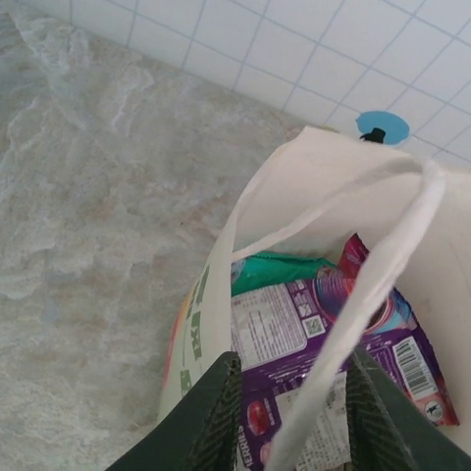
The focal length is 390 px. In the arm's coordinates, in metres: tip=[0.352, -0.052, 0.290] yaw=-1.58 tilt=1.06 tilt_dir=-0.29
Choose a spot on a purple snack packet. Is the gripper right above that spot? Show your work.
Purple snack packet: at (301, 340)
Spot straight below the gripper: (146, 428)
Gap right in the image ≈ 0.068 m
Gap up in the image ≈ 0.045 m
Image right, in the arm's axes = (cos(yaw), sin(yaw)) = (cos(-1.58), sin(-1.58)) = (-0.009, -1.000)
Image up, in the arm's axes = (-sin(yaw), cos(yaw)) = (1.000, -0.009)
Move = gap right × image right + gap up × image up = 0.068 × (-0.009, -1.000) + 0.045 × (1.000, -0.009) = (0.044, -0.068) m
Target = tip + move = (0.352, -0.052) + (0.044, -0.068) = (0.396, -0.120) m
Length of the move = √(0.044² + (-0.068)²) = 0.081 m
Lined up (within 0.02 m)? 0.081 ≥ 0.02, so no
